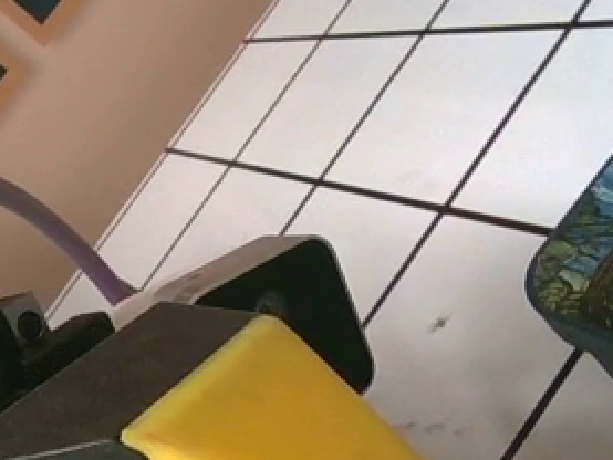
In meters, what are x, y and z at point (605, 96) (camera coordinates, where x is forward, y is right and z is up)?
(0.364, 0.116, 0.052)

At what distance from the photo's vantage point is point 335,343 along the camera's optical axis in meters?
0.207

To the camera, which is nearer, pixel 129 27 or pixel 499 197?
pixel 499 197

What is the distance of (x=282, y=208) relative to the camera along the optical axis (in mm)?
481

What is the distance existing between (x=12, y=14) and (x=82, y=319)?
0.536 metres

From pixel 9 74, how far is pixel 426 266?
0.408 meters

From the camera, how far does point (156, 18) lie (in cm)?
68.6

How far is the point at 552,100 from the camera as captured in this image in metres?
0.384

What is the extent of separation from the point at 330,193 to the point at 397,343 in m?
0.121

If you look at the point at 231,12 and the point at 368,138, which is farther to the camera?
the point at 231,12

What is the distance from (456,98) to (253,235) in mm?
130

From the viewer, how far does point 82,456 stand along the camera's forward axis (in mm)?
102

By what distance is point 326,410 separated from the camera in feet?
0.381

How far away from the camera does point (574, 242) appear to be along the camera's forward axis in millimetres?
216

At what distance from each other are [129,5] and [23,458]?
0.616 metres

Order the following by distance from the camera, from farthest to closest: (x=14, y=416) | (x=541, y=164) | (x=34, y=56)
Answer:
1. (x=34, y=56)
2. (x=541, y=164)
3. (x=14, y=416)

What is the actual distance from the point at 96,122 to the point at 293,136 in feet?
0.715

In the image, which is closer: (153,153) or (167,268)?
(167,268)

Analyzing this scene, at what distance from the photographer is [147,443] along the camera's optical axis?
0.330ft

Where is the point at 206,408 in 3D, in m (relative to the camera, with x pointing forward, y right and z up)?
(0.107, -0.012, -0.022)

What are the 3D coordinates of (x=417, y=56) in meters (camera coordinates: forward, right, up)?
(0.480, 0.057, 0.090)

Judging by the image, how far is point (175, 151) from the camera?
631 millimetres

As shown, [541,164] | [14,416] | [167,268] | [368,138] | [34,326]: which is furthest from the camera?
[167,268]
